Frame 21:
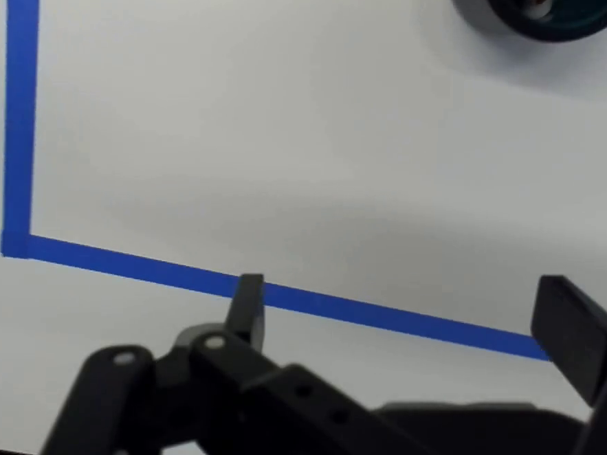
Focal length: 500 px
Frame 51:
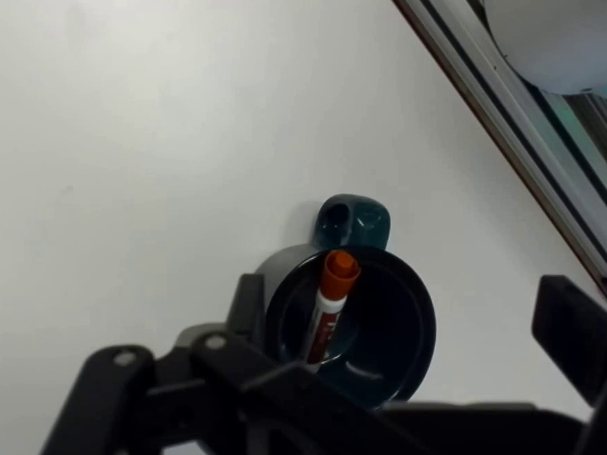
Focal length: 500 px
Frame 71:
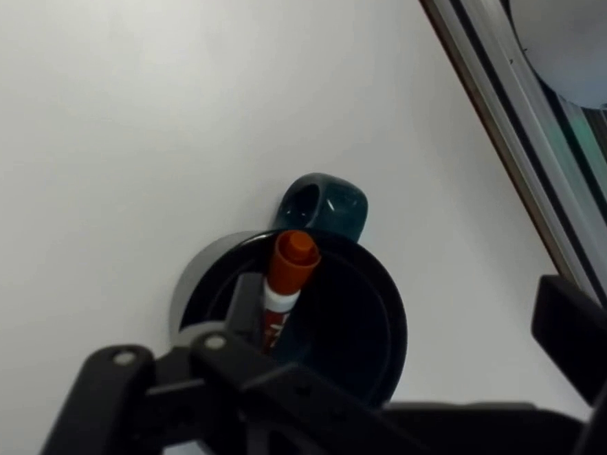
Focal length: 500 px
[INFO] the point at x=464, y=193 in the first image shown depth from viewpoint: 42.9 cm
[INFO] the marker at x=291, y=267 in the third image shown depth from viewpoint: 20.0 cm
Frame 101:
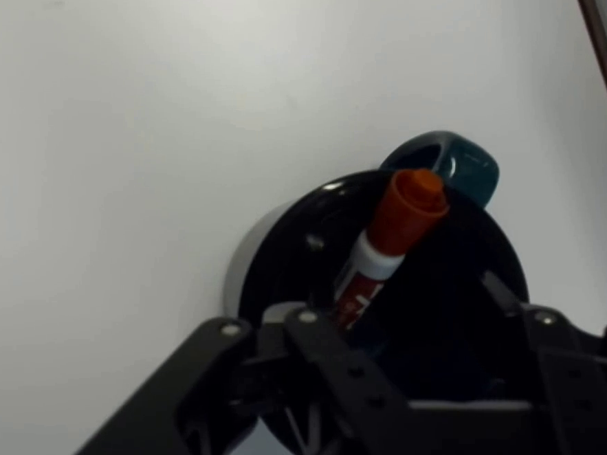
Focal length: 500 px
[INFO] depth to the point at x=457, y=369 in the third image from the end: 40.6 cm
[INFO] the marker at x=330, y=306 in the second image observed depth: 28.4 cm
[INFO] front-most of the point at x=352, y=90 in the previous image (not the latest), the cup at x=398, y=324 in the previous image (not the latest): the cup at x=398, y=324 in the previous image (not the latest)
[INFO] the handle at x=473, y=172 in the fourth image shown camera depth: 19.0 cm
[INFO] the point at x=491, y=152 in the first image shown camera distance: 41.5 cm
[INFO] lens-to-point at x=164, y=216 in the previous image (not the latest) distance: 28.2 cm
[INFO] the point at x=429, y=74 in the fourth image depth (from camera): 27.1 cm
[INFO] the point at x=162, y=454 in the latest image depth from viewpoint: 8.2 cm
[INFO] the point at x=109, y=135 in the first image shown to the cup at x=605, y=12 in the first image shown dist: 35.5 cm
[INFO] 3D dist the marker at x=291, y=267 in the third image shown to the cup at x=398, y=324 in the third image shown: 6.8 cm
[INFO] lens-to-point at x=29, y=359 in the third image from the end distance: 31.2 cm
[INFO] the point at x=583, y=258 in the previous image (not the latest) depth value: 36.9 cm
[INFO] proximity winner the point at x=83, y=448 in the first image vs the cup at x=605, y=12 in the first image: the point at x=83, y=448 in the first image
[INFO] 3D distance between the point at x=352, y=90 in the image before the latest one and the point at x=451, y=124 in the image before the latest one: 7.8 cm
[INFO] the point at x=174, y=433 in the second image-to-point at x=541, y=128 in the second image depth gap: 27.5 cm
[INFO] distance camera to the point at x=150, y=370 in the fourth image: 23.3 cm
